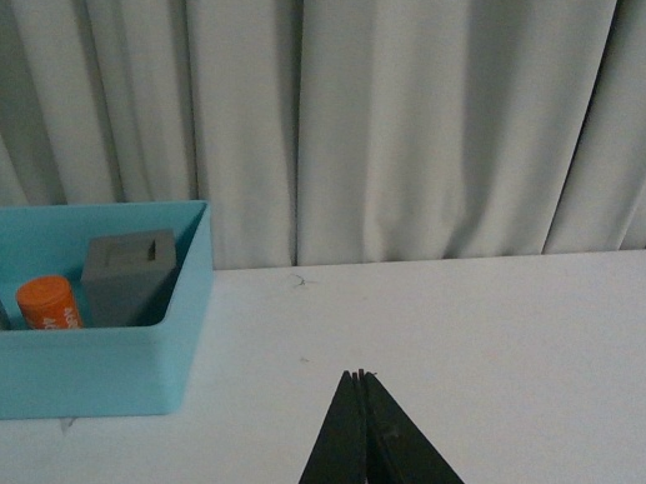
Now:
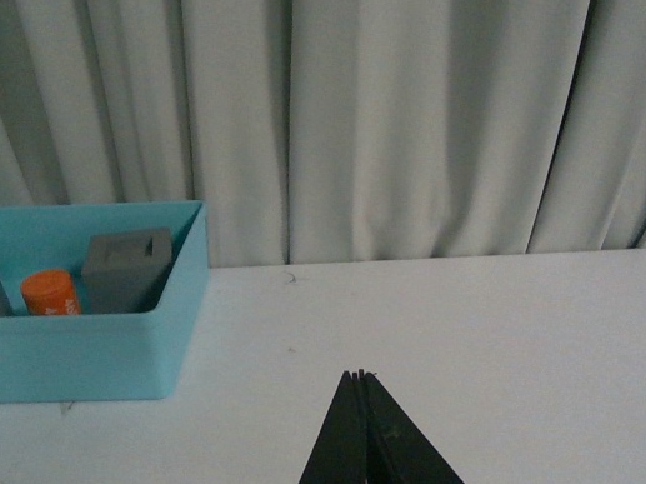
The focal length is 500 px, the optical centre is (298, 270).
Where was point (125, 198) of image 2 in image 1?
[125, 197]
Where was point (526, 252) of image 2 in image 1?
[543, 252]
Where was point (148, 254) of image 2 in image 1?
[150, 258]
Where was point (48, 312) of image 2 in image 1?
[45, 321]
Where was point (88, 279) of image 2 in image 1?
[88, 286]
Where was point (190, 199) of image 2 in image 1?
[194, 199]
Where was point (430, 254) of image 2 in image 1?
[443, 255]
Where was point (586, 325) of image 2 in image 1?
[609, 331]
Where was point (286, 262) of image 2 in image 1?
[294, 263]
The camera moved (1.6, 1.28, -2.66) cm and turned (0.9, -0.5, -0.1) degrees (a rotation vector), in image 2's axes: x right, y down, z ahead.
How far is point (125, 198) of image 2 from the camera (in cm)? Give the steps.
Same point in image 1: (125, 197)
Lens distortion: small
Without the rotation = (125, 197) rotated by (-0.9, 0.5, 0.1) degrees = (130, 205)
Parallax in y = 205 - 198 = 7 px, too small to triangulate
Depth by eye ~ 60.6 cm
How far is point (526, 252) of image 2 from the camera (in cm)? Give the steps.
Same point in image 1: (543, 252)
Lens distortion: small
Without the rotation = (543, 252) rotated by (-0.9, 0.5, 0.1) degrees = (548, 260)
Parallax in x = 548 - 526 = 22 px
Pixels from centre = 548 - 298 = 250 px
Depth = (focal length * move right - pixels from centre * move ahead) / parallax = (500 * 1.6 - 250 * (-2.66)) / 22 = (800 - (-665)) / 22 = 1465 / 22 = 66.6 cm
